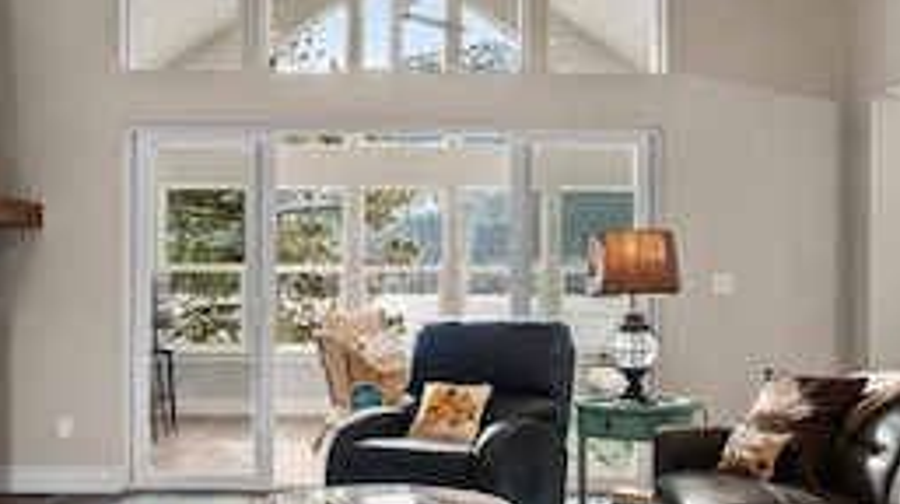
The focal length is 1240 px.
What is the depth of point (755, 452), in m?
4.477
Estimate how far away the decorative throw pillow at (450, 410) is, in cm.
540.6
